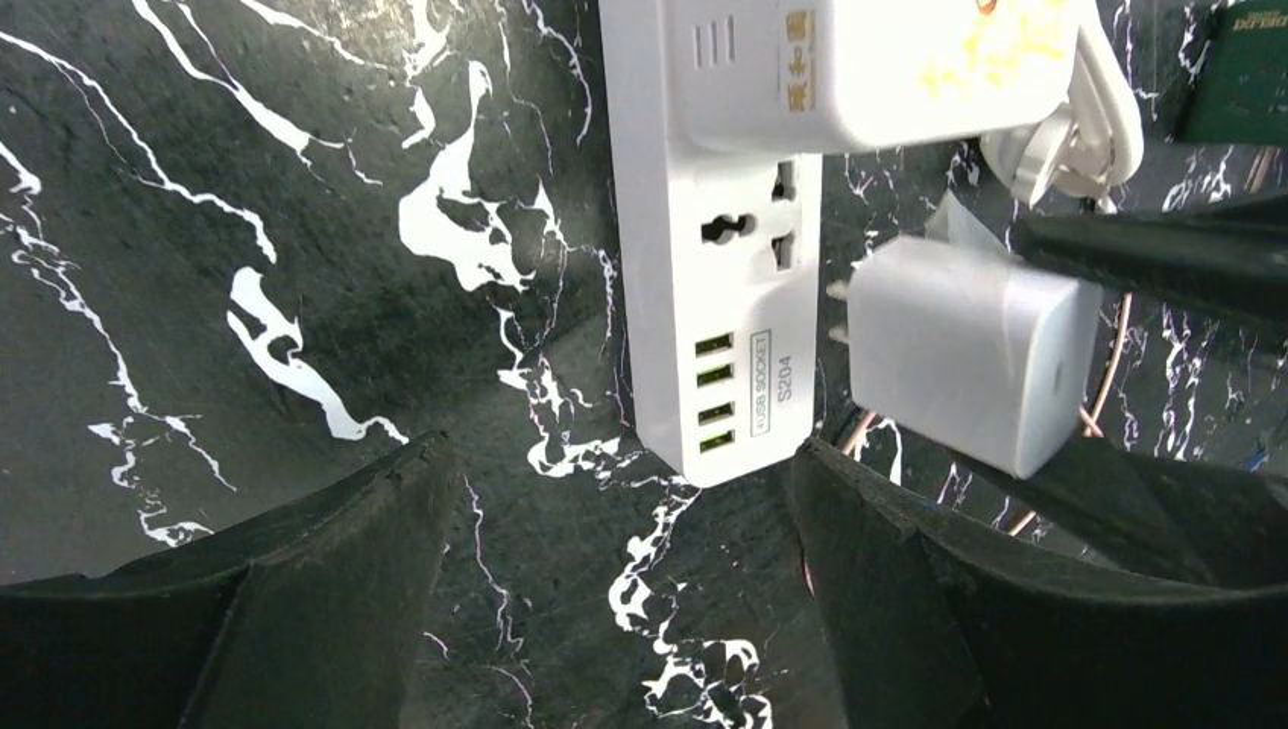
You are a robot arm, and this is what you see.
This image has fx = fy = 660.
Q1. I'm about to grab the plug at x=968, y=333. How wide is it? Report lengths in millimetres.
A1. Approximately 52 mm.

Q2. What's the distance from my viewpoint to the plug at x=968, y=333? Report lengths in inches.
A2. I'd estimate 5.1 in.

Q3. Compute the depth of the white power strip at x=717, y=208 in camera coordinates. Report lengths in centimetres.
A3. 16.9 cm or so.

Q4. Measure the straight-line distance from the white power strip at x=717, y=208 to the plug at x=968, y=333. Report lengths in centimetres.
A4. Around 6.9 cm.

